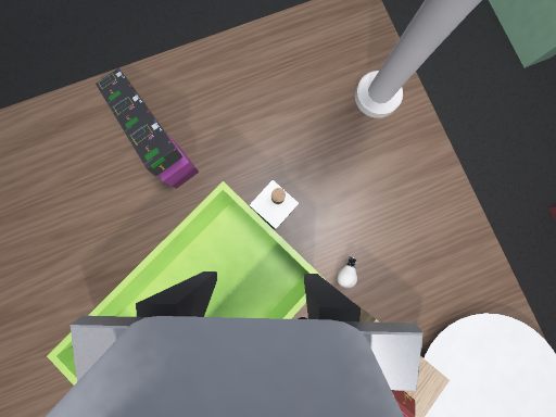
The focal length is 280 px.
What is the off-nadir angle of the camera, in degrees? 7
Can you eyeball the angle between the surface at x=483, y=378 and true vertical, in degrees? 90
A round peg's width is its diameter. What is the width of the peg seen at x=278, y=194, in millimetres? 24
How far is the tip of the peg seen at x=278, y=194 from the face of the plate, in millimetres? 32
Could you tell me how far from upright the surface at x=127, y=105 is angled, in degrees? 69
